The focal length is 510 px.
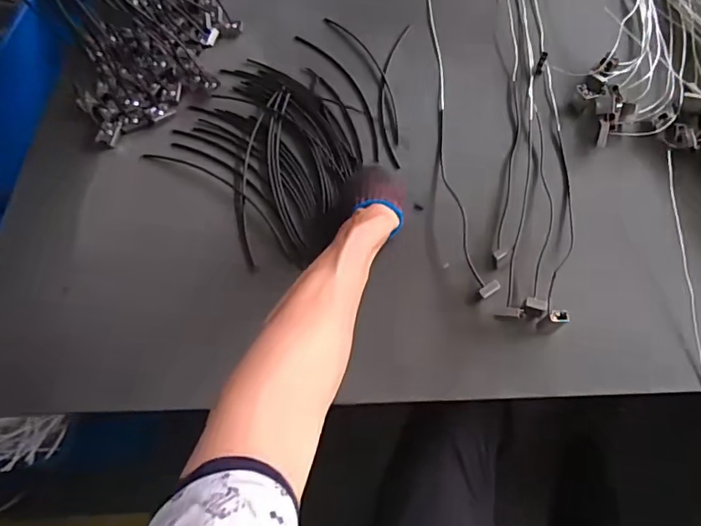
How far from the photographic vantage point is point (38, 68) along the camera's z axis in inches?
47.48

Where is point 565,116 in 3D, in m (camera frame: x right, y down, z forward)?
(0.326, -0.220, 0.706)

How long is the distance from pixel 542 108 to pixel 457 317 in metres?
0.345

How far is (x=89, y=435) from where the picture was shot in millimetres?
1119

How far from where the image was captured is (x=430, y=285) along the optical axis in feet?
2.117

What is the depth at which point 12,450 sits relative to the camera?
1089 millimetres

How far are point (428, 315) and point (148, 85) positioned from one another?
53.7 cm

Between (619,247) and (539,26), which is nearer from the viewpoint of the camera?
(619,247)

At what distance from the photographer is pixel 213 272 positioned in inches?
27.12

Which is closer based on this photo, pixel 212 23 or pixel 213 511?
pixel 213 511

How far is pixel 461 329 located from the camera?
0.624 meters

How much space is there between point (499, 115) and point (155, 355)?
55.0cm

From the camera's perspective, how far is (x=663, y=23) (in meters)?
0.732

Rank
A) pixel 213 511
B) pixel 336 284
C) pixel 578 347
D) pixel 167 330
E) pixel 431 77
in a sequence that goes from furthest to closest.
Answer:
pixel 431 77 → pixel 167 330 → pixel 578 347 → pixel 336 284 → pixel 213 511

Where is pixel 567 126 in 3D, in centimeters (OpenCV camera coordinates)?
(32.6, -20.4, 70.1)

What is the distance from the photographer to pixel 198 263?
684 millimetres

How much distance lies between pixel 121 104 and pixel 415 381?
1.901ft

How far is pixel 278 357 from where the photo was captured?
1.335 feet

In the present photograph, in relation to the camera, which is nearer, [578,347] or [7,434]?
[578,347]

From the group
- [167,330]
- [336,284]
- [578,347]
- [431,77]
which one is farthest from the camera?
[431,77]

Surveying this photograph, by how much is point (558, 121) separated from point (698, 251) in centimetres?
28.6

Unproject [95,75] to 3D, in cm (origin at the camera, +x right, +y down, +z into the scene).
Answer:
(-38.0, -28.9, 81.7)

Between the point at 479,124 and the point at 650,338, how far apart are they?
0.371 meters
